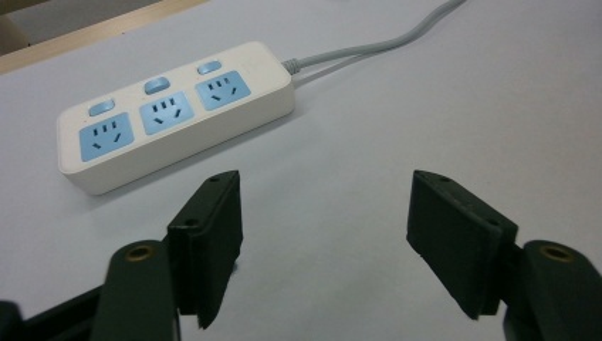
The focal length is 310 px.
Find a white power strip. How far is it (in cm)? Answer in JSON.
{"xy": [132, 131], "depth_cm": 20.6}
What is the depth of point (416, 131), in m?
0.228
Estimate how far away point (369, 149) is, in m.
0.221
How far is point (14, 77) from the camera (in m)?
0.309
